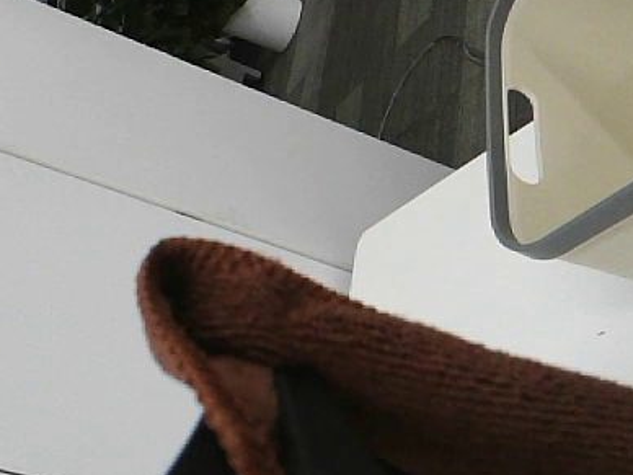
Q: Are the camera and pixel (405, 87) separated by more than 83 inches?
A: yep
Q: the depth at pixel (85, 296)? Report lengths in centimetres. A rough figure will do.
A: 107 centimetres
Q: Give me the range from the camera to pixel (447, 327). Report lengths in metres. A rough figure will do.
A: 0.97 metres
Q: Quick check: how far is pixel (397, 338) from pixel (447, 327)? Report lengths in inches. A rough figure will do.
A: 34 inches
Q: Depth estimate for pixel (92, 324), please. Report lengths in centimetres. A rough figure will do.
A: 106 centimetres
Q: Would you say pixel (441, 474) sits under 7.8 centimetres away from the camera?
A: nope
